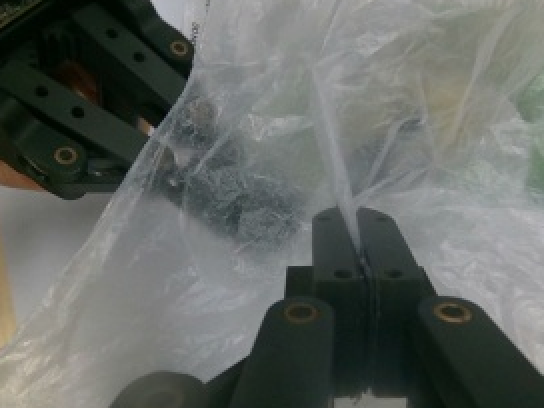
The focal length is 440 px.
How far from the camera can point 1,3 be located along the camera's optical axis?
0.431ft

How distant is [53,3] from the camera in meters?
0.138

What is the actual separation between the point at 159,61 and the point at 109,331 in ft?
0.390

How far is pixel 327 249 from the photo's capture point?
89 millimetres

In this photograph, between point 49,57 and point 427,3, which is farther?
point 427,3

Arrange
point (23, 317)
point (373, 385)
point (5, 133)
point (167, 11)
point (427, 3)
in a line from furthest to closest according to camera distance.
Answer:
point (167, 11) > point (23, 317) > point (427, 3) > point (5, 133) > point (373, 385)

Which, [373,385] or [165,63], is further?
[165,63]

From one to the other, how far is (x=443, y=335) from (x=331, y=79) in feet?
0.406

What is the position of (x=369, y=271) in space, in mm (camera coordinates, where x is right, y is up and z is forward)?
(19, -13, 83)

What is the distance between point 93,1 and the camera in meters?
0.149

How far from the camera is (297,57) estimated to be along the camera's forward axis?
0.551 feet

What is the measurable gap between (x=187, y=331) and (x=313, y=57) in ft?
0.417

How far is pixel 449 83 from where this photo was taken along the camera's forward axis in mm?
183

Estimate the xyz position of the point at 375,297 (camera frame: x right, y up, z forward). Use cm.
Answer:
(1.9, -1.7, 7.8)

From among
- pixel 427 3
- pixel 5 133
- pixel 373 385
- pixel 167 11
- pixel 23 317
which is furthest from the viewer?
pixel 167 11

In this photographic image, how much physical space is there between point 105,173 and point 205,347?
0.090 metres

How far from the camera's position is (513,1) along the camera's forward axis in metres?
0.173

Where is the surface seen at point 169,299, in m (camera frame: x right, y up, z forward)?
(-0.045, -0.042, 0.197)

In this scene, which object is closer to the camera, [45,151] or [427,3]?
[45,151]

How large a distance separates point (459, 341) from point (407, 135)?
0.131 meters

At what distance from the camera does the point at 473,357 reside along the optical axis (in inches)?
2.25

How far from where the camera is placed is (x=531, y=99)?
0.184m
